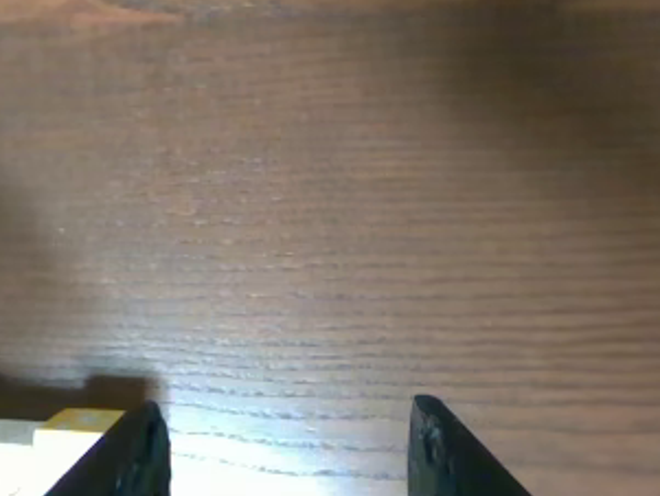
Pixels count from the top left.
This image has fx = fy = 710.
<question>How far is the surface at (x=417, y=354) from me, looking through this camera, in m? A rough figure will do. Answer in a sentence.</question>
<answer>That's 0.26 m.</answer>
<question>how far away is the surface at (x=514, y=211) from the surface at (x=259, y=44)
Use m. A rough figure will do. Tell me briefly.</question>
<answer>Looks like 0.11 m.</answer>
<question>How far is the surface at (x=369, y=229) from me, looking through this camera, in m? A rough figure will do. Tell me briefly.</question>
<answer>Close to 0.26 m.</answer>
